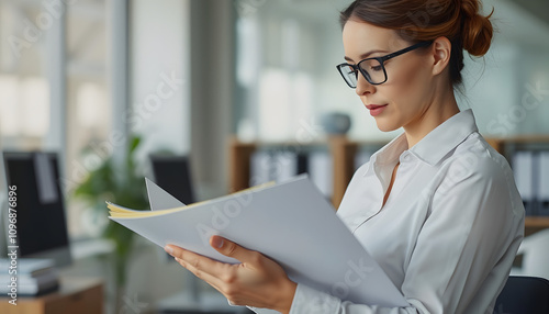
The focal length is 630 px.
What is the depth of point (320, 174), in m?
4.164
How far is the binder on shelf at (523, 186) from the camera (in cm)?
347.9
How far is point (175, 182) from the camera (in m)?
3.820
